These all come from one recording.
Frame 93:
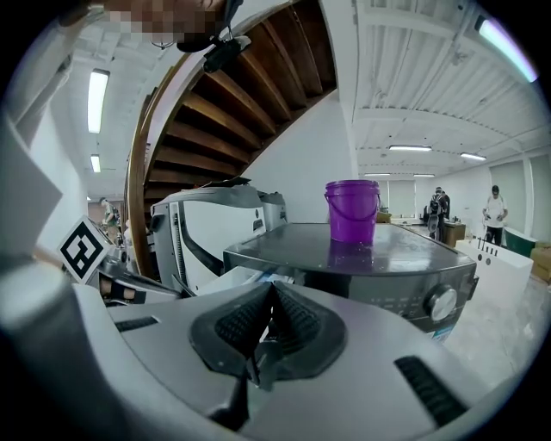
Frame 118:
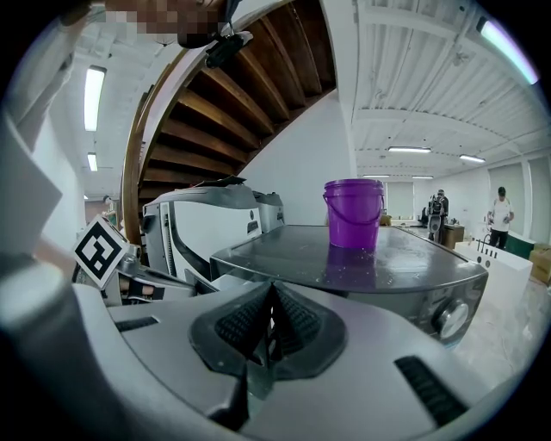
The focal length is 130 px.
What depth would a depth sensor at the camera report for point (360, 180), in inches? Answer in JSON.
{"answer_in": 10.5}
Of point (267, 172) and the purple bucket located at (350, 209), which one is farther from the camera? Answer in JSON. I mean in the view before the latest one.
{"answer": "point (267, 172)"}
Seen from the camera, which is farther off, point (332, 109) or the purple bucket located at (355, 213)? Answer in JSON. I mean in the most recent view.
{"answer": "point (332, 109)"}
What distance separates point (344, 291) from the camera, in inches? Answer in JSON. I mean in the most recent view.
{"answer_in": 5.8}
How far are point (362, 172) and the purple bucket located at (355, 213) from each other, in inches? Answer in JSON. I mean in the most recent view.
{"answer_in": 221.0}
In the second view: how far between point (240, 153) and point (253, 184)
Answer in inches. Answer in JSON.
{"answer_in": 18.0}
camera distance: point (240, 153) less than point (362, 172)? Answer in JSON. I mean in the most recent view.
{"answer": true}
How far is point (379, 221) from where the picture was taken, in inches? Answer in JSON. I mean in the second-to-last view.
{"answer_in": 37.5}
